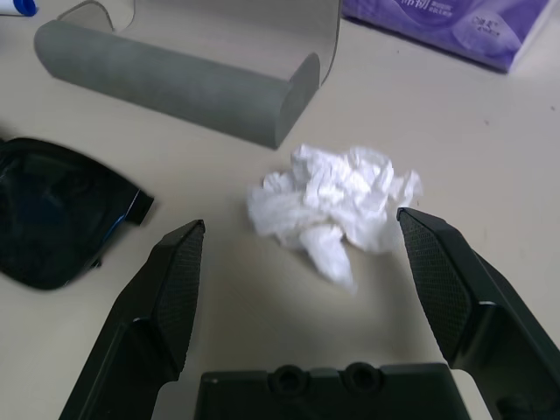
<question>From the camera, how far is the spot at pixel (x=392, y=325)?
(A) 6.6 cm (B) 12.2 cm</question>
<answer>B</answer>
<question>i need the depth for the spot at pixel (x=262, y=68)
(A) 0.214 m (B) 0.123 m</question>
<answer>A</answer>
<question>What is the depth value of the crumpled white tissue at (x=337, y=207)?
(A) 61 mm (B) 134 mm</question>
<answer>B</answer>
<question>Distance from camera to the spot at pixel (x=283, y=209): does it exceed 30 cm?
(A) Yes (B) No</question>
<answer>B</answer>
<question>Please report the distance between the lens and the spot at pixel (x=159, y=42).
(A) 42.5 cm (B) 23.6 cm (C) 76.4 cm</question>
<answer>B</answer>
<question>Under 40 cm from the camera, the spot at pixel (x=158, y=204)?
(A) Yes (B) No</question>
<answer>A</answer>
